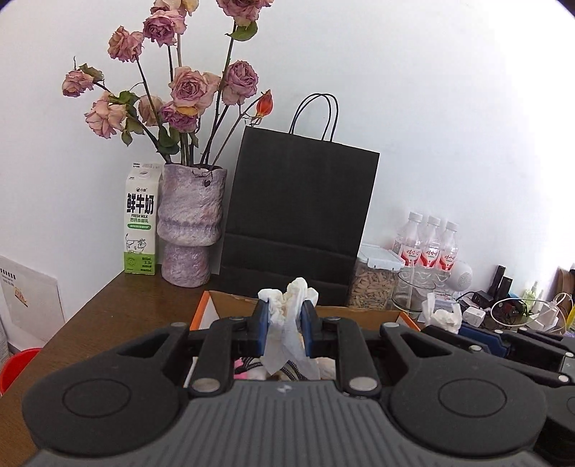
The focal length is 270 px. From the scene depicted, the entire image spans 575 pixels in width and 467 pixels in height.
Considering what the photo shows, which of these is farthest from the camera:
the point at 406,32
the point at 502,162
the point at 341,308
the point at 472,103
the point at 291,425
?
the point at 502,162

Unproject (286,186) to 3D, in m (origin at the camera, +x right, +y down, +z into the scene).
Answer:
(0.002, -0.096, 0.473)

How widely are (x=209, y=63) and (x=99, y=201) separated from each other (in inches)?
17.02

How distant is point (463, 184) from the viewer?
588mm

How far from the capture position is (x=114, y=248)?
595mm

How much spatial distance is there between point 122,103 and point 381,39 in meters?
0.580

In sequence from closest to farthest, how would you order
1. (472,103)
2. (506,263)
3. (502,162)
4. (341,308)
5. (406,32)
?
1. (341,308)
2. (406,32)
3. (472,103)
4. (502,162)
5. (506,263)

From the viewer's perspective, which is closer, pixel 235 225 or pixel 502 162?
pixel 235 225

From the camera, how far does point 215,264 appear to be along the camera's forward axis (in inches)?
21.93

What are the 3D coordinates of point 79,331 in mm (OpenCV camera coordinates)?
(-311, 137, 300)

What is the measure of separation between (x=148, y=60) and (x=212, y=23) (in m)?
0.174

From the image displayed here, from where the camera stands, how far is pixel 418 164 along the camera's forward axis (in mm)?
571

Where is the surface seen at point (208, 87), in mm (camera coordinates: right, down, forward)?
(-113, -226, 340)

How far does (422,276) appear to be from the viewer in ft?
1.916

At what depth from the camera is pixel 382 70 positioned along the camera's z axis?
1.657 ft

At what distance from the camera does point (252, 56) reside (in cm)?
48.9

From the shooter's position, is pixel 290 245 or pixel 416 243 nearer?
pixel 290 245

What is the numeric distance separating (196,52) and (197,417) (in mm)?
660

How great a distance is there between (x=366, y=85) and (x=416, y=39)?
22.2 cm

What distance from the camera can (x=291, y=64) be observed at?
0.499 m

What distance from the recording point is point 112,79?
47.5 centimetres

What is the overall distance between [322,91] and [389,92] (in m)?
0.161

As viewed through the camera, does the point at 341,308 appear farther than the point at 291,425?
Yes
